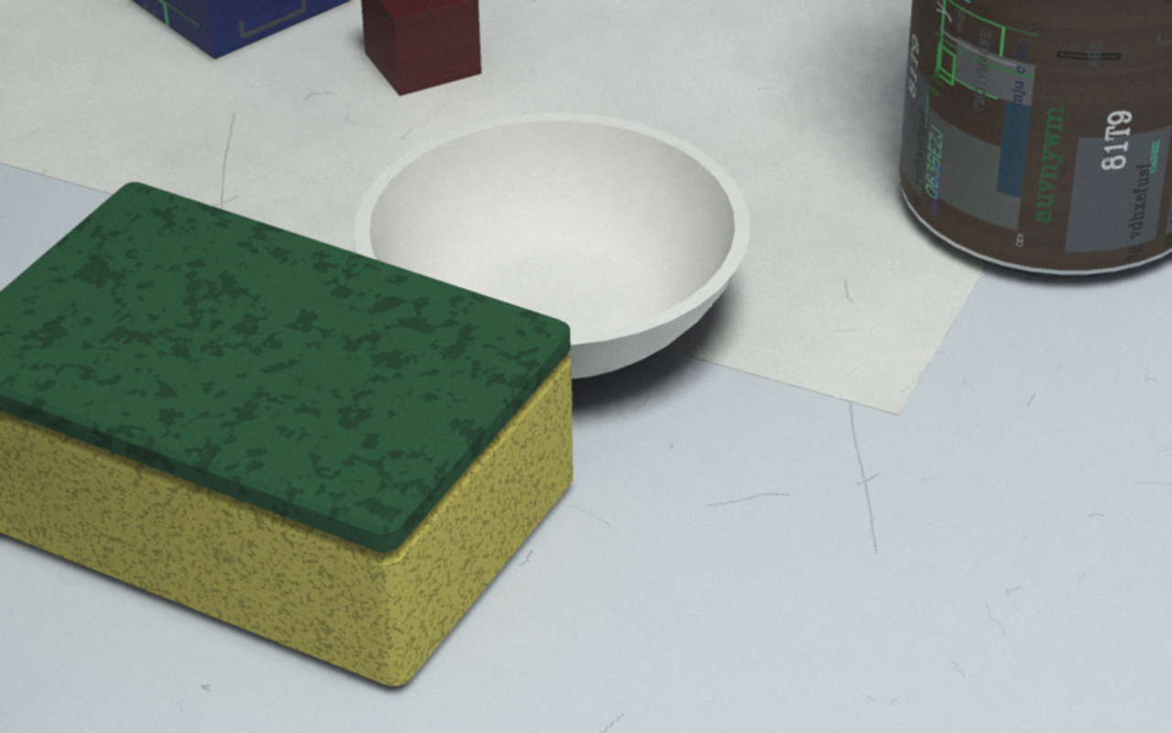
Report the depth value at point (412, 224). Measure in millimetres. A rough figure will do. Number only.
557
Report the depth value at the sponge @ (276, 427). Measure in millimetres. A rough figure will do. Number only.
470
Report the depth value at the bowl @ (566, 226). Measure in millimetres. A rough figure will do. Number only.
570
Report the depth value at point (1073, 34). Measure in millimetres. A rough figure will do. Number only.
523
